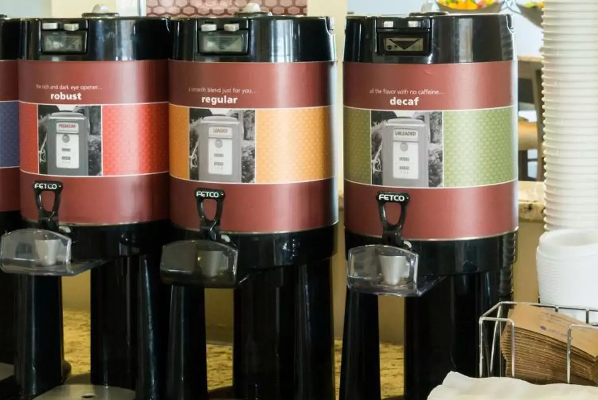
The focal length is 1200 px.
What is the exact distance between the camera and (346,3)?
192 cm

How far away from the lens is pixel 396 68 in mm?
1308

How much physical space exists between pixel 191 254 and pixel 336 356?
610mm

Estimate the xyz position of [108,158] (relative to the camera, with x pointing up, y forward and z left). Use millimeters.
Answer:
(48, 1415, 223)

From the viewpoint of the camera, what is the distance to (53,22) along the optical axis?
1.42 metres

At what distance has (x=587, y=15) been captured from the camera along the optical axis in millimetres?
1348

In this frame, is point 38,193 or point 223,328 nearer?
point 38,193

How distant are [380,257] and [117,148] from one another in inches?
13.9

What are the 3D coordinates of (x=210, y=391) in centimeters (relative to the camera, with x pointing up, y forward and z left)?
(-25, 158, 12)

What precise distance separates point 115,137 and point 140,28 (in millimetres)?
132

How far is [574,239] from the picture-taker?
4.41 feet

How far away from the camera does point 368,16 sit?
132 cm

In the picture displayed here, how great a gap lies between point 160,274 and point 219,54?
0.29m

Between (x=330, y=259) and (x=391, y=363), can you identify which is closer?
(x=330, y=259)

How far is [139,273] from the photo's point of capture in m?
1.48

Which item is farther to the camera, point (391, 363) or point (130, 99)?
point (391, 363)

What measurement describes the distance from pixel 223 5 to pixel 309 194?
1.52ft

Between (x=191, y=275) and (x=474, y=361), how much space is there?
0.35 metres

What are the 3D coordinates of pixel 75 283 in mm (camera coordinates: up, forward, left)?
(-153, 2194, 408)

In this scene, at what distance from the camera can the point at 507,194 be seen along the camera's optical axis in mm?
1362

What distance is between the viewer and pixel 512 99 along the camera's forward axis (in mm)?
1358
